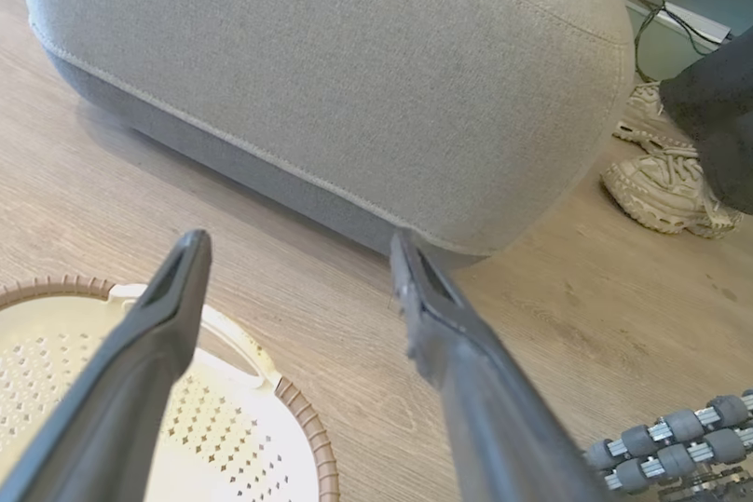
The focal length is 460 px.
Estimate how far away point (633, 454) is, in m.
0.335
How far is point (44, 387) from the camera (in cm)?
31.0
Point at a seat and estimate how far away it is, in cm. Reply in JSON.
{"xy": [328, 33], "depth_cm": 36.7}
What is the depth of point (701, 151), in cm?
78.3
